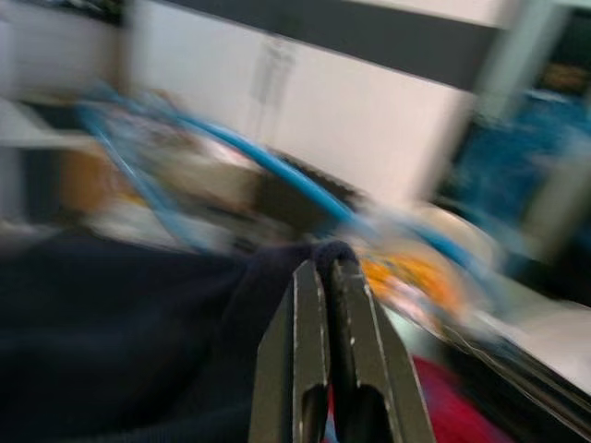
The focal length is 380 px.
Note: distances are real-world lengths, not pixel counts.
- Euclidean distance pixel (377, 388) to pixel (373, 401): 0.003 m
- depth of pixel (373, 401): 0.064 m
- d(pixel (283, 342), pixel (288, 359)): 0.004 m
